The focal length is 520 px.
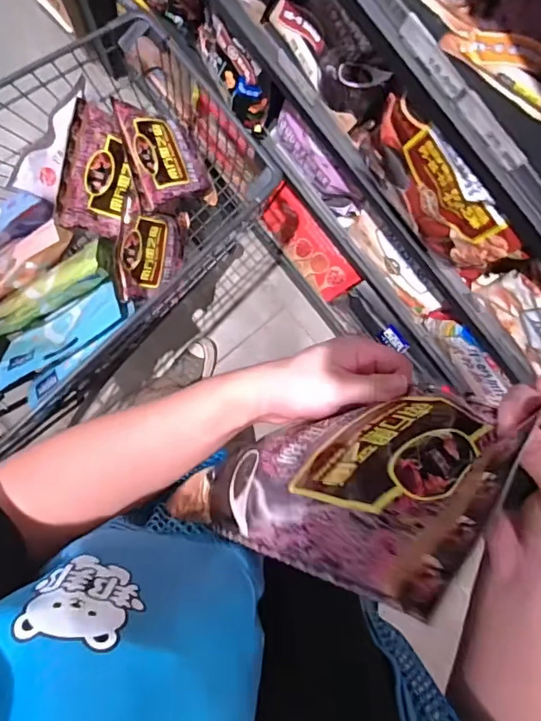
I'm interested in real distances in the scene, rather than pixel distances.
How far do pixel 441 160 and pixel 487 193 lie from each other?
7.0cm

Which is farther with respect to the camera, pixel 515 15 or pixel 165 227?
pixel 165 227

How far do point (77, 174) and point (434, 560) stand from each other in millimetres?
848

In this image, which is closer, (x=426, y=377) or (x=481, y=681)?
(x=481, y=681)

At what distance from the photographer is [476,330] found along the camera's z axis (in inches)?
34.53

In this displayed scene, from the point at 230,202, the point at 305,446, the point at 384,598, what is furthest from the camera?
the point at 230,202

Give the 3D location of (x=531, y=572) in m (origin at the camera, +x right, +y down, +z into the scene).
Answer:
(0.175, 0.142, 0.367)

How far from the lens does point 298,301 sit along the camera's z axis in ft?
4.844

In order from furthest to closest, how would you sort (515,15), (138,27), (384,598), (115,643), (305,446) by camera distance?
1. (138,27)
2. (515,15)
3. (305,446)
4. (384,598)
5. (115,643)

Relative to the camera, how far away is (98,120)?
2.806ft

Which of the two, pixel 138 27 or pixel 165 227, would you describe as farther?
pixel 165 227

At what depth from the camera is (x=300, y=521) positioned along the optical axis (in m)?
0.317

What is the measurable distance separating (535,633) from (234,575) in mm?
221

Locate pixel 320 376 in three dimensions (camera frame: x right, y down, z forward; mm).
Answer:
(38, 12, 405)

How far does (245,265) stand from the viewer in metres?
1.471

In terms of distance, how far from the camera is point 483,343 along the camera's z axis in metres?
0.881

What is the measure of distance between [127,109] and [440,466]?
81.3cm

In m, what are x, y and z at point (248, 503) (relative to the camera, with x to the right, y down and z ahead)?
(-0.015, 0.098, 0.361)

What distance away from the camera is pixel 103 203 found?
952mm

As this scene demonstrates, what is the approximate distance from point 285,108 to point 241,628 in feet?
2.918

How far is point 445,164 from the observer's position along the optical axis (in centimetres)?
62.4

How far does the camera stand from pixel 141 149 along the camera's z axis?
0.876 meters

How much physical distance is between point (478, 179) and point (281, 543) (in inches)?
18.94
